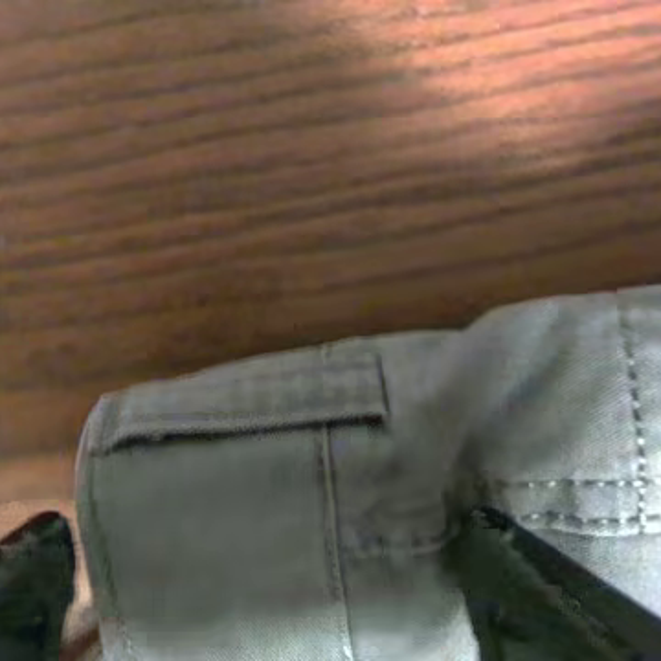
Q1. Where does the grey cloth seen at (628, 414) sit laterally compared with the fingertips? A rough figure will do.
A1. right by 6 cm

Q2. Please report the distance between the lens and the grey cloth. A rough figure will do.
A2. 9 cm

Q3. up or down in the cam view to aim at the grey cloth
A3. up

